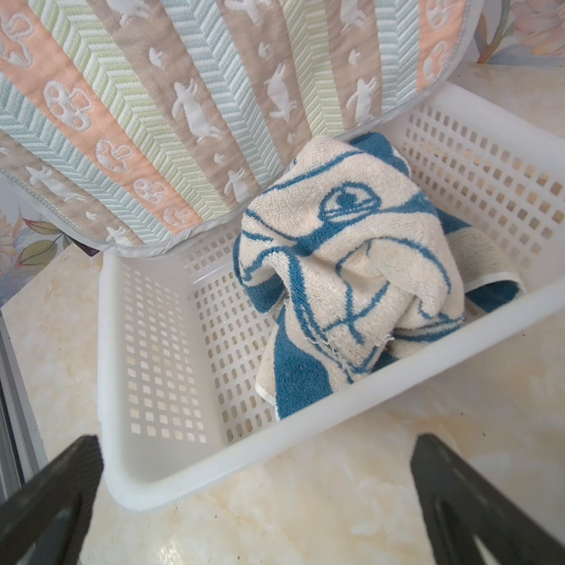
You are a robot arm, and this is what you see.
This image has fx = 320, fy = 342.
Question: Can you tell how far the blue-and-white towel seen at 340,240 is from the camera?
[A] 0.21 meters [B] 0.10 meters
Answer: A

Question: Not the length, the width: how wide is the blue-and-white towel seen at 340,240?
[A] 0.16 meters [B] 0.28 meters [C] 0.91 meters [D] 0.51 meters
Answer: A

